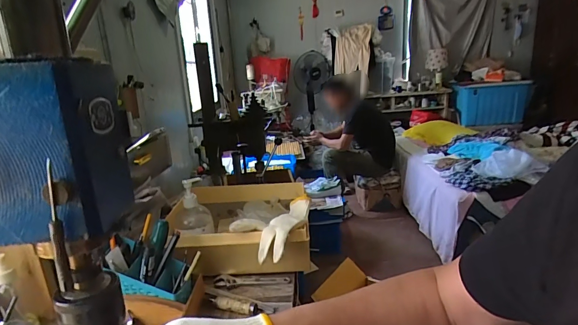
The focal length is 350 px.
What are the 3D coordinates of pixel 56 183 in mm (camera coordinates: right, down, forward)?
(-125, 11, 190)

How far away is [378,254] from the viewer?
7.003ft

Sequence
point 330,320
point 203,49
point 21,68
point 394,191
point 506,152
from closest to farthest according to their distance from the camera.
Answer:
point 21,68, point 330,320, point 203,49, point 506,152, point 394,191

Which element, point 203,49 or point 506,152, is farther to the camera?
point 506,152

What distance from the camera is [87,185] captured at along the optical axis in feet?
0.67

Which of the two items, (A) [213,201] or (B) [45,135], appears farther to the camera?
(A) [213,201]

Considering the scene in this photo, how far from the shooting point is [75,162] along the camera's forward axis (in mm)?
195

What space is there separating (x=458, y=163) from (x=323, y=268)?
3.454 feet

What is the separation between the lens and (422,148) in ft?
9.01

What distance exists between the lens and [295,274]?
0.71 m

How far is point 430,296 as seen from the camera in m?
0.41

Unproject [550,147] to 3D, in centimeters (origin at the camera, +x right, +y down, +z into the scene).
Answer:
(160.8, -9.2, 217.5)

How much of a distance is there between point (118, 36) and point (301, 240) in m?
1.10

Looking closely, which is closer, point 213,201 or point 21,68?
point 21,68

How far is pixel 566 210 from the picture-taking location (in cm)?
25.7

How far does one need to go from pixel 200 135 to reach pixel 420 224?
1522 millimetres

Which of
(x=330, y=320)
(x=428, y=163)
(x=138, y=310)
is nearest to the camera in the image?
(x=330, y=320)

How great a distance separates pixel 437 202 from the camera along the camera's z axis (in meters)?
2.08

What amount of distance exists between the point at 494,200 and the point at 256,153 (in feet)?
4.08

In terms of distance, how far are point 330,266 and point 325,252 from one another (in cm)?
14.8

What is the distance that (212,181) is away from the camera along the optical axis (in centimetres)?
175.9

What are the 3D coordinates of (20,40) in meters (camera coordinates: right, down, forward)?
(-0.145, -0.066, 0.191)

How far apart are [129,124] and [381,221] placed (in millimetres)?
2178
